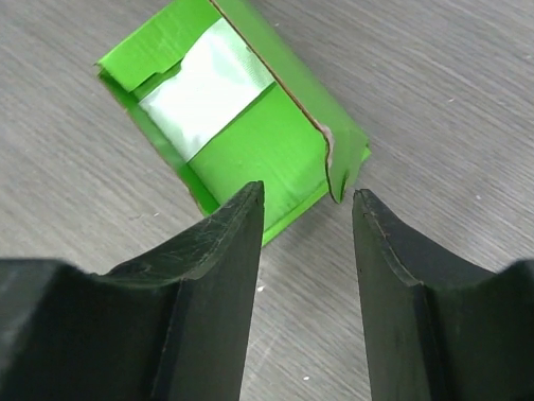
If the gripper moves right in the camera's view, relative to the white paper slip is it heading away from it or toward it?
Away from it.
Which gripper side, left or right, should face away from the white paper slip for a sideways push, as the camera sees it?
Right.
